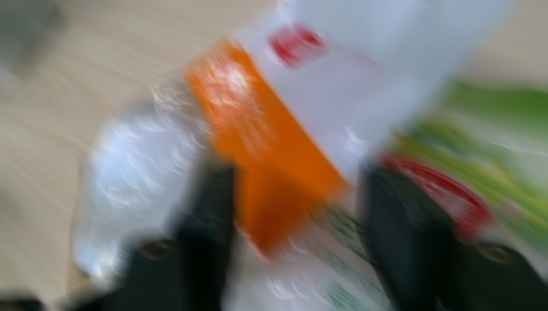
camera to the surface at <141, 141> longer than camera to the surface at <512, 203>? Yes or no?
yes
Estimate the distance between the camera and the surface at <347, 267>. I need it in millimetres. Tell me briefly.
Looks like 115 mm.
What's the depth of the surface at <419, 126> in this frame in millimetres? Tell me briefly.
Around 133 mm.
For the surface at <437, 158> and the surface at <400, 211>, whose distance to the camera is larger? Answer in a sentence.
I think the surface at <437, 158>.
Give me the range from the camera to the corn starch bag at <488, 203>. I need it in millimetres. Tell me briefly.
114 mm or so.
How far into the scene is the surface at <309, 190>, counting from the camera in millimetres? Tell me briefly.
Maybe 131 mm.
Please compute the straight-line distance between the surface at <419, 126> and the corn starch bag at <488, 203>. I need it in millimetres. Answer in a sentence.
The distance is about 36 mm.
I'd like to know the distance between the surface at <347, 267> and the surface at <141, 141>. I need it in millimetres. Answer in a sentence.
It comes to 117 mm.
